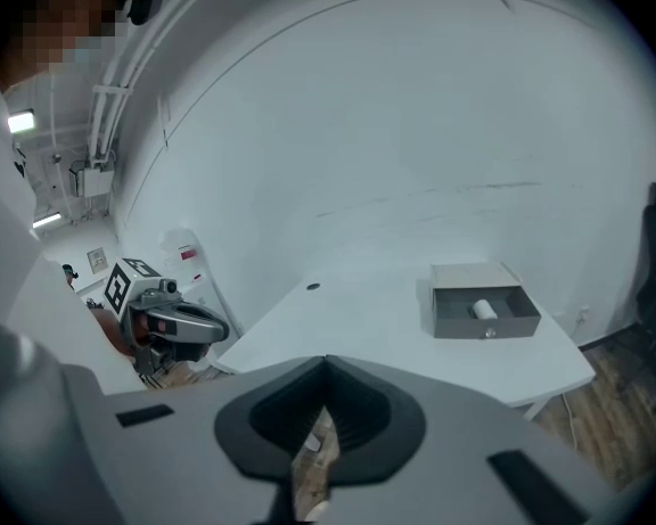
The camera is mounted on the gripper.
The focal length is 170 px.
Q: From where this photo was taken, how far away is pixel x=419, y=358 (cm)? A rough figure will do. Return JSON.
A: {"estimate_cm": 29}
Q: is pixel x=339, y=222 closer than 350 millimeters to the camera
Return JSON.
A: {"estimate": false}
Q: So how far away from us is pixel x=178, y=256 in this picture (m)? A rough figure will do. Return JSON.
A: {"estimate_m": 1.03}
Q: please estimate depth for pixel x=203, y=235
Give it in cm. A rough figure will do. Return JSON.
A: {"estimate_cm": 111}
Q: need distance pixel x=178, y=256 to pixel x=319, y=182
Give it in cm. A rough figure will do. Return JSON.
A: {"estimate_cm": 115}
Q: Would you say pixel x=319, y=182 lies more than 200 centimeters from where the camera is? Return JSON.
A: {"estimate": false}
